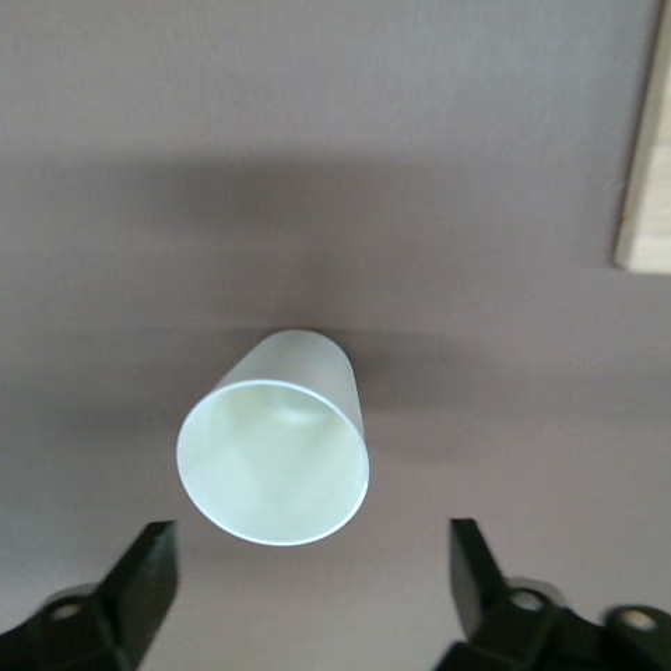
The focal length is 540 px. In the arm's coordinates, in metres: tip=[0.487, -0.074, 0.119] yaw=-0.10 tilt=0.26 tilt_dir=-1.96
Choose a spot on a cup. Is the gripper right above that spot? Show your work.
Cup: at (273, 456)
Spot straight below the gripper: (343, 365)
Error right in the image ≈ -0.032 m
Error up in the image ≈ -0.033 m
Image right, in the arm's axes = (cos(yaw), sin(yaw)) = (cos(-0.10), sin(-0.10)) = (0.995, -0.100)
Image up, in the arm's axes = (-sin(yaw), cos(yaw)) = (0.100, 0.995)
Move = error right * image right + error up * image up = -0.032 * (0.995, -0.100) + (-0.033) * (0.100, 0.995) = (-0.035, -0.030) m
New position = tip + move = (0.487, -0.074) + (-0.035, -0.030) = (0.452, -0.104) m
Distance to move = sqrt((-0.035)^2 + (-0.030)^2) = 0.046 m
Lined up (within 0.02 m)? 0.046 >= 0.02, so no
